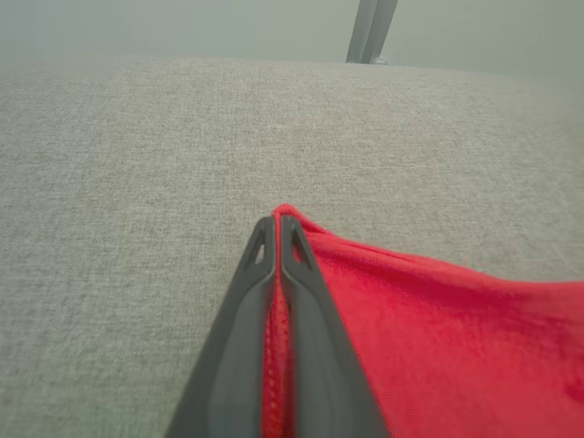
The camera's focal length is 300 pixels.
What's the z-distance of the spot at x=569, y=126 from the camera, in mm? Approx. 210 millimetres.
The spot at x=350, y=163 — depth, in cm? Approx. 15.6 centimetres.
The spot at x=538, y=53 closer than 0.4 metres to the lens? No.
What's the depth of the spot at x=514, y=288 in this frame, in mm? Approx. 120 millimetres.
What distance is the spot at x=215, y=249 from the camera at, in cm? Approx. 11.5 centimetres.
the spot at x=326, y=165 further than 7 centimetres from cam Yes.
